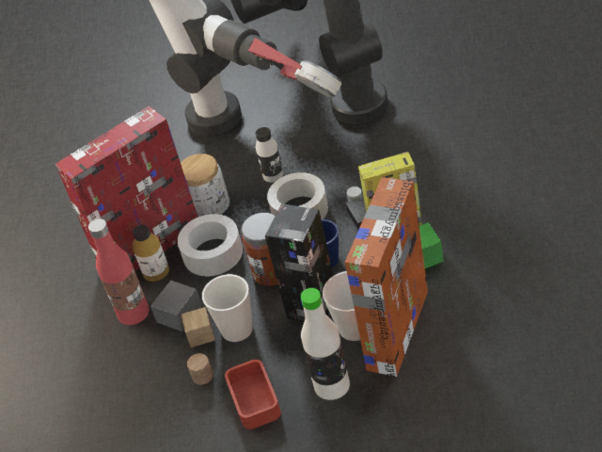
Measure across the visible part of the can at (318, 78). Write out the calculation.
Actual size ≈ 7.6 cm
Endpoints: (301, 69), (338, 89)
Apparent size = √((338 − 301)² + (89 − 69)²) = 42 px
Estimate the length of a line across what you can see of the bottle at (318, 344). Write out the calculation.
Actual size ≈ 6.0 cm
Endpoints: (303, 348), (340, 339)
Apparent size = √((340 − 303)² + (348 − 339)²) = 38 px
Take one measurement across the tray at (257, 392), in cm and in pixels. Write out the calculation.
Actual size ≈ 6.6 cm
Endpoints: (234, 401), (271, 387)
Apparent size = √((271 − 234)² + (401 − 387)²) = 40 px
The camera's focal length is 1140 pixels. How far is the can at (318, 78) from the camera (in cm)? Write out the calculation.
Depth = focal length × actual size / apparent size = 1140 × 7.6 / 42 = 206.3 cm
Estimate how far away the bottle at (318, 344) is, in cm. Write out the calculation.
Depth = focal length × actual size / apparent size = 1140 × 6.0 / 38 = 180.0 cm
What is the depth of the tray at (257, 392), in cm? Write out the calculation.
Depth = focal length × actual size / apparent size = 1140 × 6.6 / 40 = 188.1 cm
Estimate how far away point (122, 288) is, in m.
2.01
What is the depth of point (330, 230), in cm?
208.0
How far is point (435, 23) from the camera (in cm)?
255.8
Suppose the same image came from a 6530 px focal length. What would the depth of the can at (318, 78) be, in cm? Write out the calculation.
Depth = focal length × actual size / apparent size = 6530 × 7.6 / 42 = 1181.6 cm
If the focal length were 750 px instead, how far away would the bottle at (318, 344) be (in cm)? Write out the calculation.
Depth = focal length × actual size / apparent size = 750 × 6.0 / 38 = 118.4 cm
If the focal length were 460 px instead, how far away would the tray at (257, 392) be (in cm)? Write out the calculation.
Depth = focal length × actual size / apparent size = 460 × 6.6 / 40 = 75.9 cm
